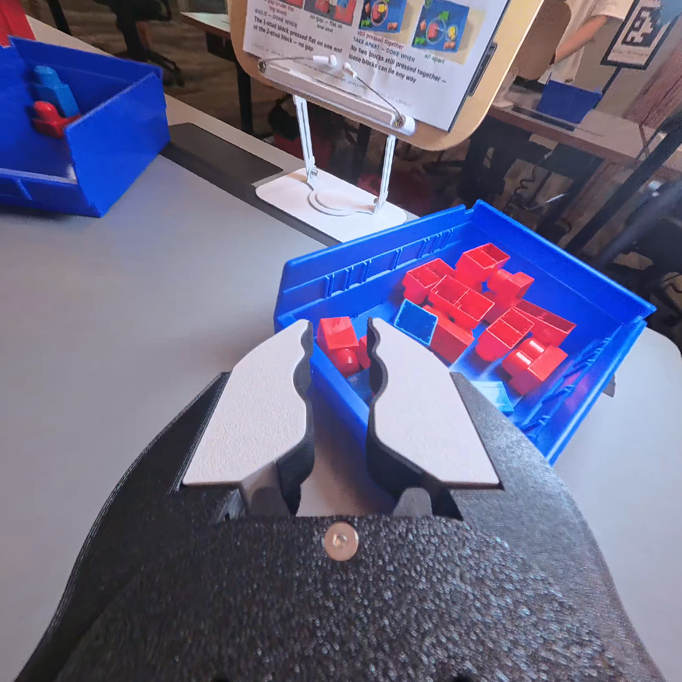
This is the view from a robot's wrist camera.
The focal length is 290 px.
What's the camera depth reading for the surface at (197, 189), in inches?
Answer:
approx. 17.7 inches
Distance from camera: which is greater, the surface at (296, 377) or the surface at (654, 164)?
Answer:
the surface at (654, 164)
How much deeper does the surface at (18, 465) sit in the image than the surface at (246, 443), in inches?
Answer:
approx. 5.2 inches
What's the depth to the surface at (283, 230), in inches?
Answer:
approx. 16.6 inches
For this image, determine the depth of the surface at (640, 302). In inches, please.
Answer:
approx. 10.9 inches
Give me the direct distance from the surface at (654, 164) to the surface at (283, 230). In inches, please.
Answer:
approx. 51.3 inches
